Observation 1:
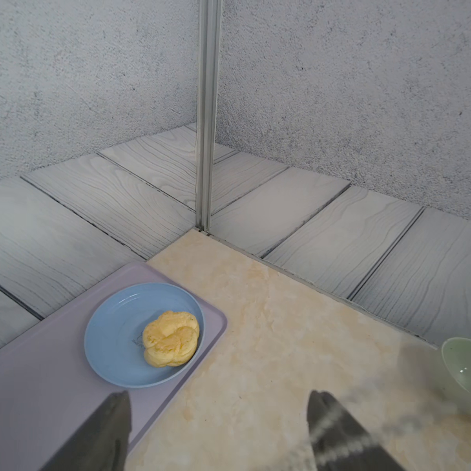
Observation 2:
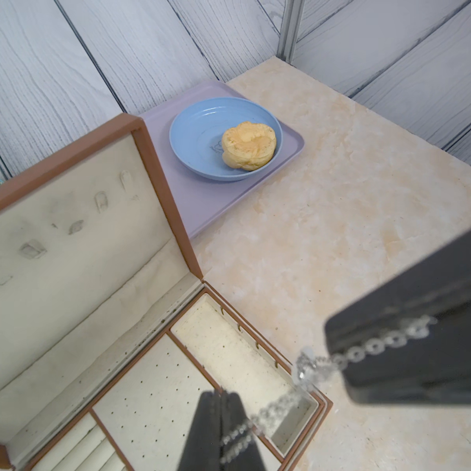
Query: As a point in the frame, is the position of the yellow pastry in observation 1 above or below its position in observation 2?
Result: below
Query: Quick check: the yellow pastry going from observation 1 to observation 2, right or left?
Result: right
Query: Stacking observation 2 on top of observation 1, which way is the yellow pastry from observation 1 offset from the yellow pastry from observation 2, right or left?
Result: left
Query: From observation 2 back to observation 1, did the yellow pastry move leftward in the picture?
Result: yes
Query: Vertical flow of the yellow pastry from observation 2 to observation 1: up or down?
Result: down
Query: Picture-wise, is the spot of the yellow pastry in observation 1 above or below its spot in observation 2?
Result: below
